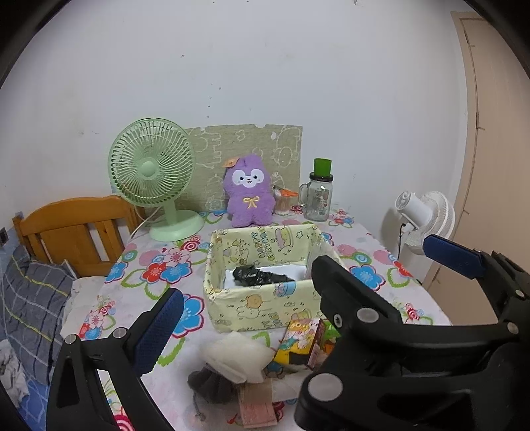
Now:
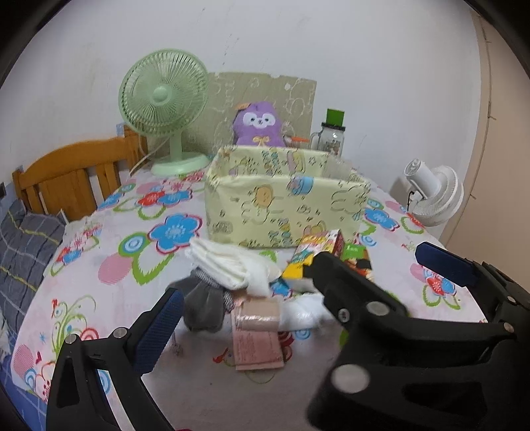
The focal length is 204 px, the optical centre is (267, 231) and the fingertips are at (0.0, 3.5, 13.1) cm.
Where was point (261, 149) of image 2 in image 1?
[251, 231]
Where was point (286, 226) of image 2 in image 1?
[275, 316]
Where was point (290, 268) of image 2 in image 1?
[280, 353]
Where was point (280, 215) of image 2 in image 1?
[269, 311]
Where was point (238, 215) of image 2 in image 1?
[234, 315]
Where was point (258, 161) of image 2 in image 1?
[249, 242]
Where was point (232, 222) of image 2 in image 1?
[230, 320]
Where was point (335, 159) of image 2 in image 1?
[320, 232]
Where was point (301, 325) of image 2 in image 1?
[289, 396]
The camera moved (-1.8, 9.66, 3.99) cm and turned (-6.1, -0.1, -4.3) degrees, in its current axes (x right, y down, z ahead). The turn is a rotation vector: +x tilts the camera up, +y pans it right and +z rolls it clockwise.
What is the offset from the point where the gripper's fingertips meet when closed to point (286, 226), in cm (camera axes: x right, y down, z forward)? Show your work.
In image 1: (275, 316)
Lens distortion: too large to triangulate
Depth by eye ≈ 24.0 cm
Right of the camera = (x − centre x) × depth / focal length = (286 − 267) × 24.0 / 204 = 2.2 cm
Down from the camera = (y − centre y) × depth / focal length = (226 − 231) × 24.0 / 204 = -0.6 cm
Offset = (right, down, depth) − fingertips = (2.2, -0.6, 24.0) − (0.0, 3.5, 13.1) = (2.2, -4.1, 10.9) cm
Is that point where the fingertips would close? no
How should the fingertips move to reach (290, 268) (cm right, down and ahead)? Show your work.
In image 1: (280, 353)
Lens distortion: too large to triangulate
Depth by eye ≈ 20.3 cm
Right of the camera = (x − centre x) × depth / focal length = (290 − 267) × 20.3 / 204 = 2.3 cm
Down from the camera = (y − centre y) × depth / focal length = (268 − 231) × 20.3 / 204 = 3.7 cm
Offset = (right, down, depth) − fingertips = (2.3, 3.7, 20.3) − (0.0, 3.5, 13.1) = (2.3, 0.2, 7.2) cm
Is that point where the fingertips would close? no
